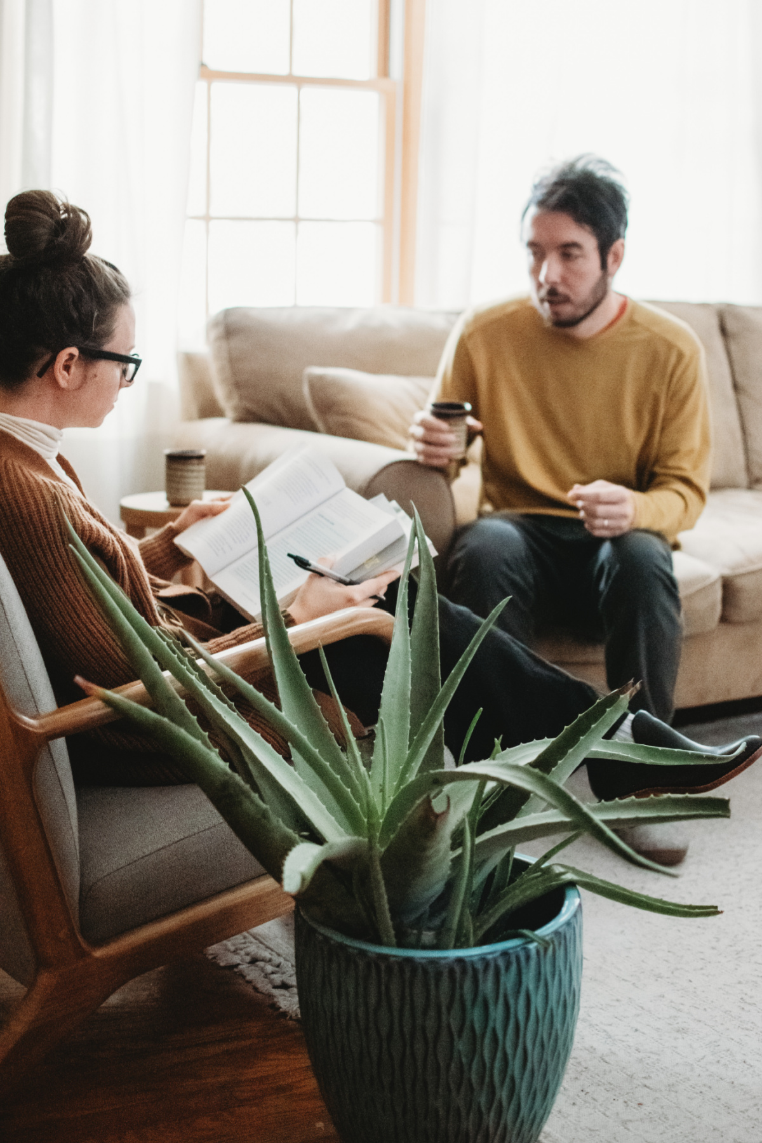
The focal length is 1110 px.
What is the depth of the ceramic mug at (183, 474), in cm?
237.5
